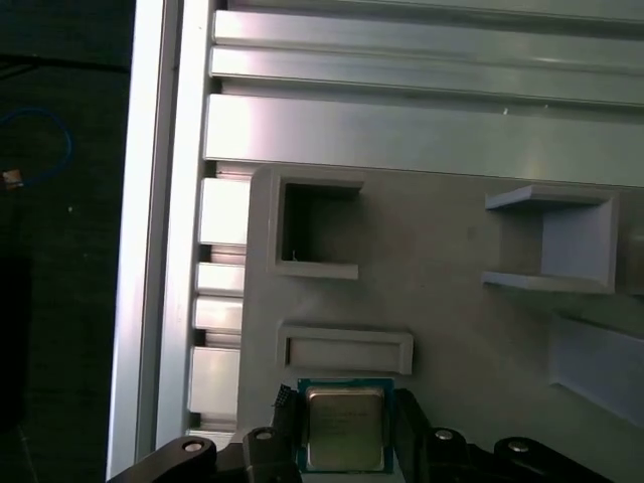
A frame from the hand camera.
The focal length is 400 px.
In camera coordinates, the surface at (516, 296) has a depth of 18.1 centimeters.
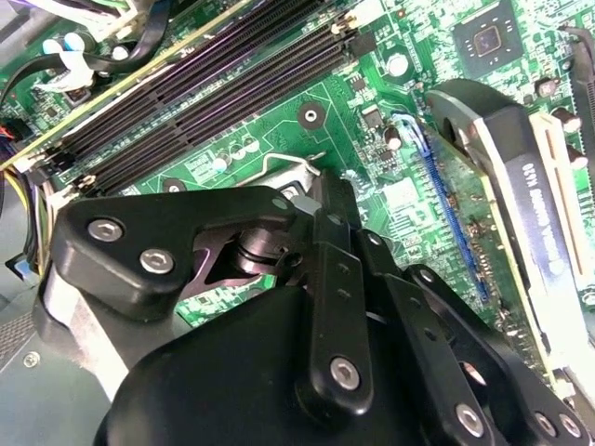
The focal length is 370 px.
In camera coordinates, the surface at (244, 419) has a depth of 5.6 centimeters.
